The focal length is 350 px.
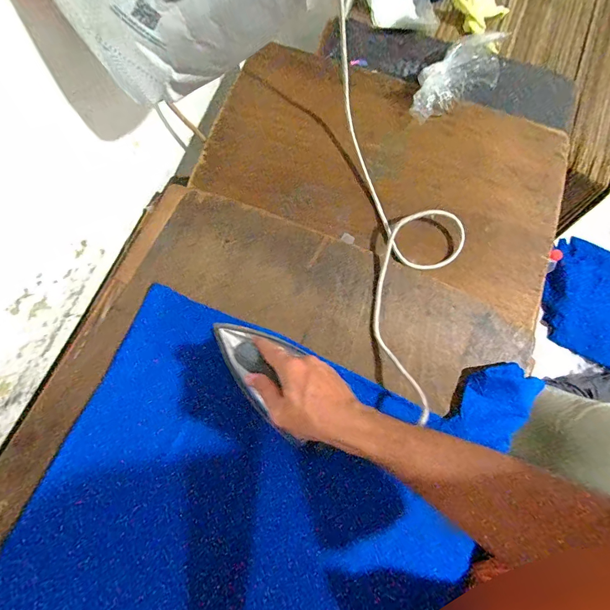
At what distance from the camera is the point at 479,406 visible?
0.48 m

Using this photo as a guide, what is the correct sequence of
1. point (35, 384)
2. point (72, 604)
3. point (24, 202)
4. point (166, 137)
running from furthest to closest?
point (166, 137) > point (35, 384) > point (72, 604) > point (24, 202)

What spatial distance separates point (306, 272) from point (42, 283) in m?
0.35

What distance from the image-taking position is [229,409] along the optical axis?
524 mm

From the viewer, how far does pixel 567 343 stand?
1321 millimetres

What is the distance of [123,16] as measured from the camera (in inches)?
10.73

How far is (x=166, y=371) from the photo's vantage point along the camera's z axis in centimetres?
51.7

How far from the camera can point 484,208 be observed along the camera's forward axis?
1.811 feet

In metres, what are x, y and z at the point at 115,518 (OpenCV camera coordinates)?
(-0.254, 0.286, 0.471)

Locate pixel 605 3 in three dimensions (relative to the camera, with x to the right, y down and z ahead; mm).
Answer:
(562, -565, 657)

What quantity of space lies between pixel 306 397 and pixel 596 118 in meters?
0.70

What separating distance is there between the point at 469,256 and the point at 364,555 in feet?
1.45

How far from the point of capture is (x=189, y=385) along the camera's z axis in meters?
0.52

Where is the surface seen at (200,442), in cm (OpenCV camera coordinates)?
(-15.4, 20.3, 51.8)

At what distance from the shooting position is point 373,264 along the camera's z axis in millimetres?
531

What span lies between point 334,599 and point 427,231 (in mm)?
517

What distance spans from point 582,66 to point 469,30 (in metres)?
0.22

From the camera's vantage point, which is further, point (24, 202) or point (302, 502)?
point (302, 502)

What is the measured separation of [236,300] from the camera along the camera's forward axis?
20.68 inches

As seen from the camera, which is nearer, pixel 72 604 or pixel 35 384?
pixel 72 604

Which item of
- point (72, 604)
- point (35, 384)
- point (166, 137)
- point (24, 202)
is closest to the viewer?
point (24, 202)

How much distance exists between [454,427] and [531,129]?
1.633 ft

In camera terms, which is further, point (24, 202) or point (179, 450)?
point (179, 450)
